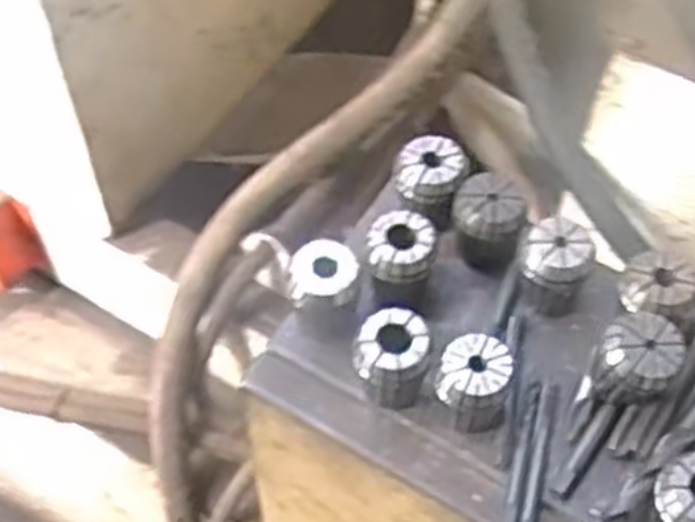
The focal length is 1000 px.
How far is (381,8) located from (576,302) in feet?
2.01

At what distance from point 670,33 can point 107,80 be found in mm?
363

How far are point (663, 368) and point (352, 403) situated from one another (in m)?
0.13

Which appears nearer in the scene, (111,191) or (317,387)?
(317,387)

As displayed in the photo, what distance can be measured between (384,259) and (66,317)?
1.797ft

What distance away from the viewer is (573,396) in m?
0.42

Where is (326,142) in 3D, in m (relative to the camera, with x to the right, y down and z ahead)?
(-0.015, -0.084, 0.712)

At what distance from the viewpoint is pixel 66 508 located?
3.876 feet

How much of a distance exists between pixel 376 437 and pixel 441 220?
10.3 cm

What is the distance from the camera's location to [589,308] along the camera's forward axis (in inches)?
17.44

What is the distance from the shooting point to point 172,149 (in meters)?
0.79

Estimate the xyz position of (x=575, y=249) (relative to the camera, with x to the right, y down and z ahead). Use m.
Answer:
(0.095, -0.005, 0.414)

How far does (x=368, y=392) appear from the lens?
423mm

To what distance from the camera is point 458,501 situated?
401mm

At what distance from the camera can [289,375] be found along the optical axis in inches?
16.74

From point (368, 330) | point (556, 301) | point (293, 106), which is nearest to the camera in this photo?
point (368, 330)

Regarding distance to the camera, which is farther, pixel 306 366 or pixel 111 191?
pixel 111 191

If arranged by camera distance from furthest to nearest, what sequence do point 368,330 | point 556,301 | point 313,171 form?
point 313,171, point 556,301, point 368,330

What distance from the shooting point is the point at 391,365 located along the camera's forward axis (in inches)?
15.25

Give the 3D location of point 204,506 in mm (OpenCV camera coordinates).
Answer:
(-111, 191, 782)

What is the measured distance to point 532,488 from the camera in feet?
1.30

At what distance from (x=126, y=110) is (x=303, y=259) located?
34.5cm

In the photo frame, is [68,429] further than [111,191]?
Yes
